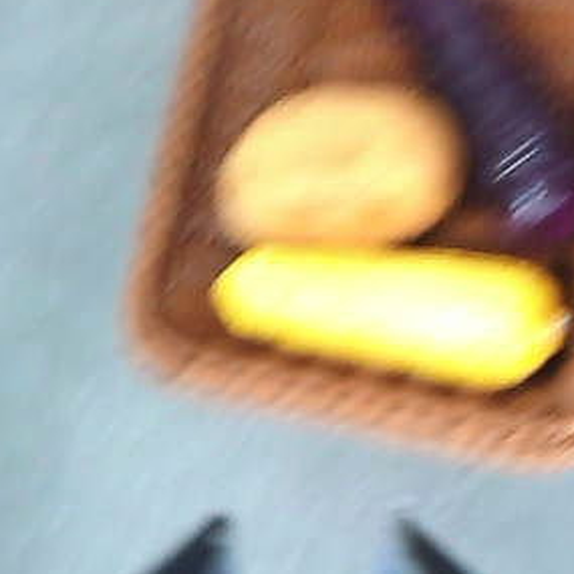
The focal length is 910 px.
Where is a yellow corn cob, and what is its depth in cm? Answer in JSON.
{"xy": [391, 313], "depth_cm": 32.2}
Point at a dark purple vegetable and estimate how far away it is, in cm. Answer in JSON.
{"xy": [486, 79], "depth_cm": 32.6}
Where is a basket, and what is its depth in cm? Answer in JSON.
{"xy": [468, 421], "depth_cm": 29.6}
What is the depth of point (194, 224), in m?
0.364
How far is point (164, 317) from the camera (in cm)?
34.9
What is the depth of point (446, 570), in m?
0.109
